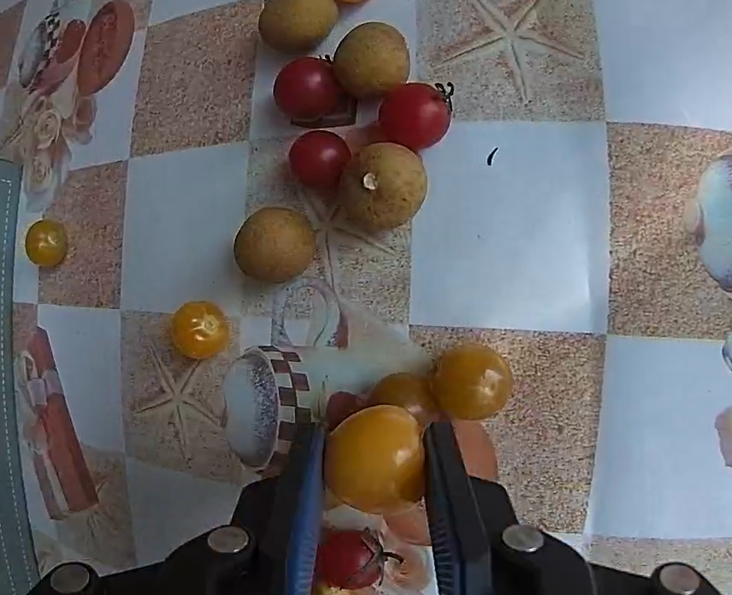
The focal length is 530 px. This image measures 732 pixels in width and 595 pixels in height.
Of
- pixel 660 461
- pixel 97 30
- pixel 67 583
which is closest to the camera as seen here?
pixel 67 583

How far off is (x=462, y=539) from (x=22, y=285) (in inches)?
10.22

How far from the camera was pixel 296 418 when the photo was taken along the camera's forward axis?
0.600 feet

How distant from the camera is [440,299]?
0.166 metres

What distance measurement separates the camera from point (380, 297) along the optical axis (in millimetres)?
173

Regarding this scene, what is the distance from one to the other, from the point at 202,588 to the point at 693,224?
0.515 feet

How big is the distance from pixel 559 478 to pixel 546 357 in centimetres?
4.0

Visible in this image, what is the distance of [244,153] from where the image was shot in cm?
19.0

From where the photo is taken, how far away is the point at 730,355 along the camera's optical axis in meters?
0.134

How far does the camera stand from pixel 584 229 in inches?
5.93

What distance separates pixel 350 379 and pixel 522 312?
0.061 m

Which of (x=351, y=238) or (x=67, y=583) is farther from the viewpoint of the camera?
(x=351, y=238)

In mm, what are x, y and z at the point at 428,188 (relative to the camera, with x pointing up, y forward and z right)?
(35, 167, 20)

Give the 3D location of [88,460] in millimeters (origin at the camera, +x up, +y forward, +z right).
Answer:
(-78, 221, -135)

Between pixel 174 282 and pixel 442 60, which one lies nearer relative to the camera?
pixel 442 60

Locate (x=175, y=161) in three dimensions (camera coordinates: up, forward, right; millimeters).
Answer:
(56, 201, -78)

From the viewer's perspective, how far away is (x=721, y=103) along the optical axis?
0.437 feet

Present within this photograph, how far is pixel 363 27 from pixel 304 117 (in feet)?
0.119

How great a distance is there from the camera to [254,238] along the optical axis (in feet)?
0.526

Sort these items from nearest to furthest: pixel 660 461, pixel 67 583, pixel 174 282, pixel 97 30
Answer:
pixel 67 583, pixel 660 461, pixel 174 282, pixel 97 30

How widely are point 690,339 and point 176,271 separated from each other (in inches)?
7.34

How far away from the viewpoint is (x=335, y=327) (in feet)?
0.583

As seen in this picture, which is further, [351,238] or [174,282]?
[174,282]
